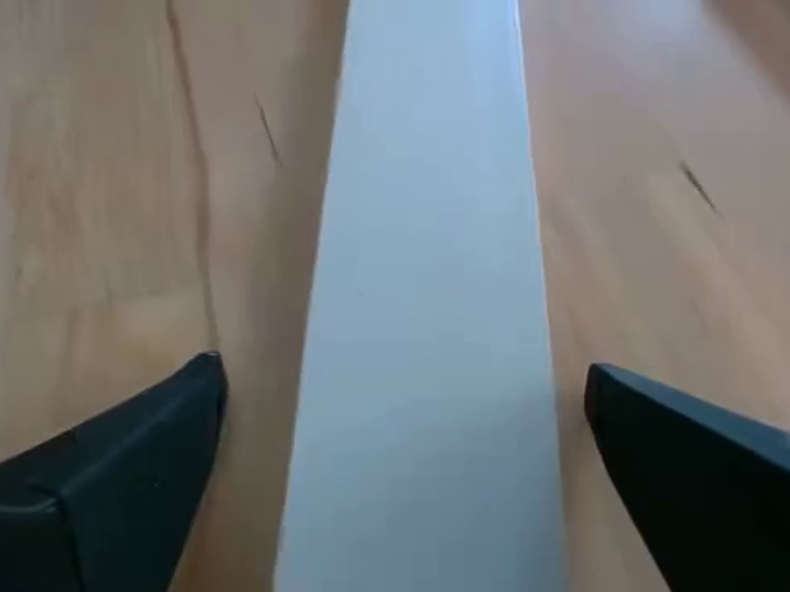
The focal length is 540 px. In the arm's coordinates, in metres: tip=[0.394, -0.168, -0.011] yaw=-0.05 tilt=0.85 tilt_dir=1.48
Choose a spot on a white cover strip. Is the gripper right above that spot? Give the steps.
White cover strip: at (427, 313)
Where the gripper would land: (410, 388)
Gap right in the picture ≈ 0.003 m
Gap up in the picture ≈ 0.015 m
Picture right, in the arm's axes = (cos(yaw), sin(yaw)) = (cos(-0.05), sin(-0.05)) = (0.999, -0.050)
Picture up, in the arm's axes = (-sin(yaw), cos(yaw)) = (0.050, 0.999)
Move = gap right × picture right + gap up × picture up = 0.003 × (0.999, -0.050) + 0.015 × (0.050, 0.999) = (0.004, 0.015) m
New position = tip + move = (0.394, -0.168) + (0.004, 0.015) = (0.398, -0.153) m
Length of the move = √(0.004² + 0.015²) = 0.016 m
Lined up (within 0.02 m)? 0.016 < 0.02, so yes
